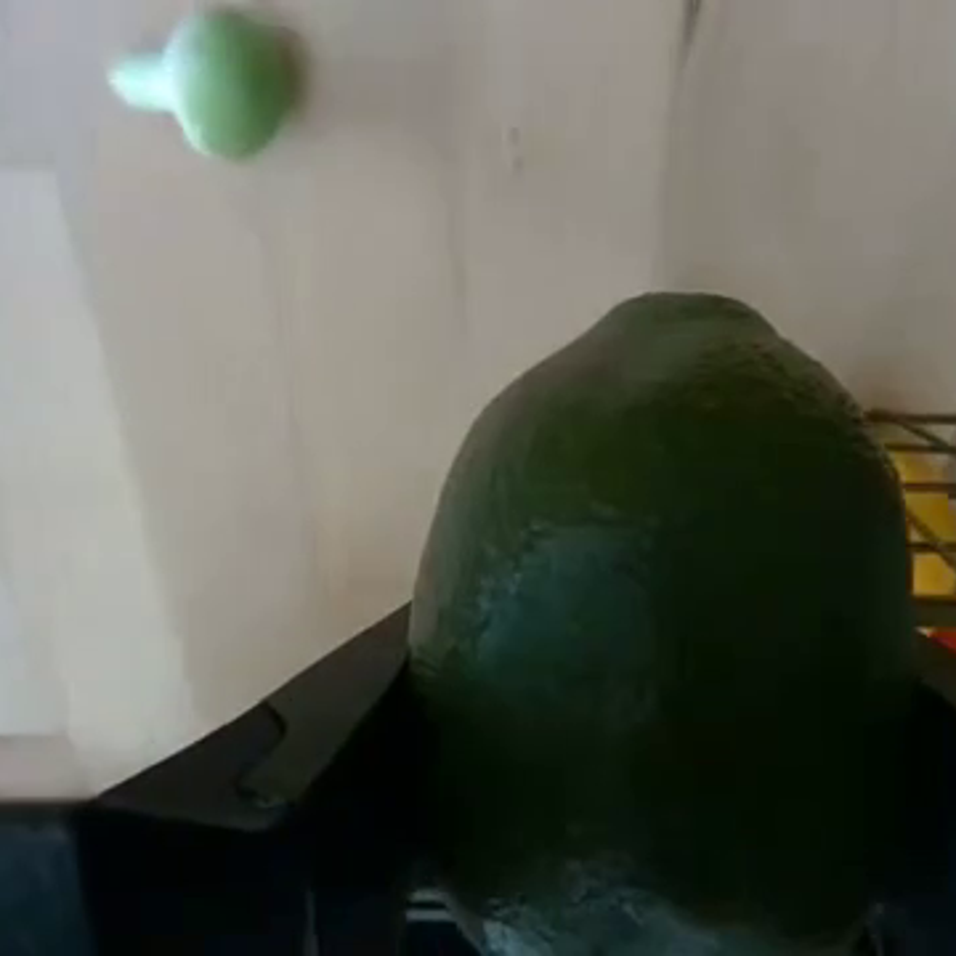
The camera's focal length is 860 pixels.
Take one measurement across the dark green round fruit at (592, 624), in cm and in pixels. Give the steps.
Actual size ≈ 4.7 cm
Edge pixels: (410, 624), (909, 624)
Apparent size = 909 - 410 = 499 px
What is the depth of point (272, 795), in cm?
6.0
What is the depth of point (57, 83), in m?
0.181
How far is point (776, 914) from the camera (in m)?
0.073
